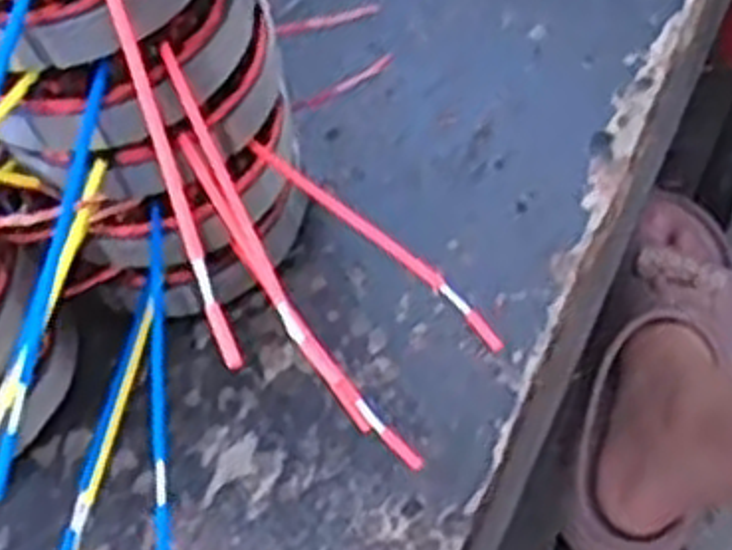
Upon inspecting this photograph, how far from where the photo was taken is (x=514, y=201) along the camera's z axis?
1.474 ft

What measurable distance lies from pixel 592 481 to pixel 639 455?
36 mm

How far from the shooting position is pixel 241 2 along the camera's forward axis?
37.3 cm

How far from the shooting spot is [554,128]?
0.46m

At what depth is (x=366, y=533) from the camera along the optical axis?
0.39 metres

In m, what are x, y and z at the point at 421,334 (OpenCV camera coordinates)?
(0.018, 0.019, 0.426)

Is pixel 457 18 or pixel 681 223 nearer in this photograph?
pixel 457 18

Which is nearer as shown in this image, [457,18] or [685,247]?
[457,18]

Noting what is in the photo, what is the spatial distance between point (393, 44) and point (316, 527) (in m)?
0.20

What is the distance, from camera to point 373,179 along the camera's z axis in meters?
0.47

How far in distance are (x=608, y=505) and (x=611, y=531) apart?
1.6 cm

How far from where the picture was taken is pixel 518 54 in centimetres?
48.5

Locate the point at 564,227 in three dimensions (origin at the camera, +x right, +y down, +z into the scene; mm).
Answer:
(68, -16, 438)

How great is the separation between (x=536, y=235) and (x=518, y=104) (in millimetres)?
59

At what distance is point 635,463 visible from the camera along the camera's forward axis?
2.395 ft

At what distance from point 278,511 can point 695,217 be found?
0.52 m

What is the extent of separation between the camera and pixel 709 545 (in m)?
0.93

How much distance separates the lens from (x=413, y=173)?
0.47 meters

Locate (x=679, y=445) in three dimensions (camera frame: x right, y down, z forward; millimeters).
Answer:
(175, 95, 717)

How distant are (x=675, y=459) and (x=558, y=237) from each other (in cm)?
31.6
